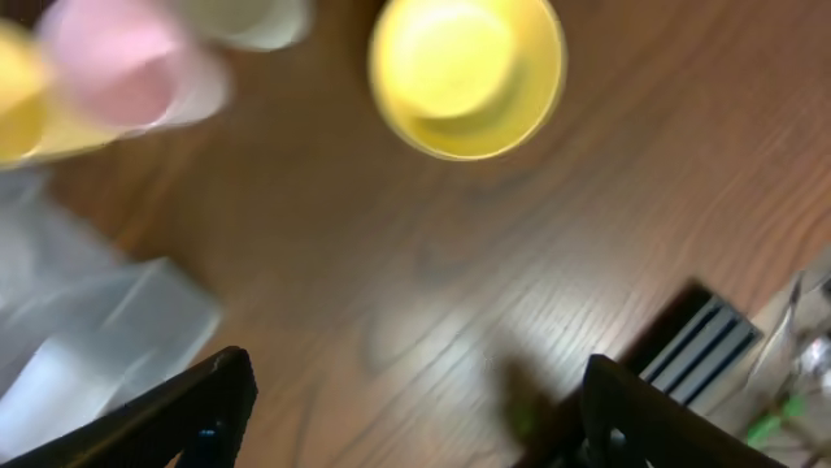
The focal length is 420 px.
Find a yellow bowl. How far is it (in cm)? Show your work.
Position in the image: (468, 70)
Edge pixels: (369, 80), (564, 80)
Size in pixels = 564 - 369 = 195 px
True size ≈ 13.0 cm
Distance = focal length × true size / size in pixels = 420 × 13.0 / 195 = 28.0 cm
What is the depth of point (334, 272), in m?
0.34
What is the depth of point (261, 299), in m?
0.34
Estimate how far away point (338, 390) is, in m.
0.36
